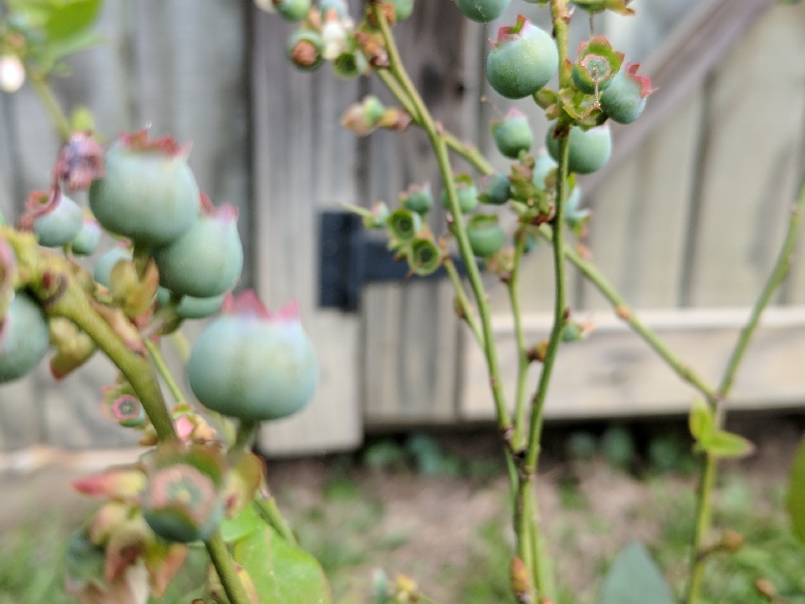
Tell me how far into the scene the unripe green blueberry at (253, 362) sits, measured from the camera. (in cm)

14.9 cm.

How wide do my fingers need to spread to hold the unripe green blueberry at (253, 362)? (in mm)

13 mm.

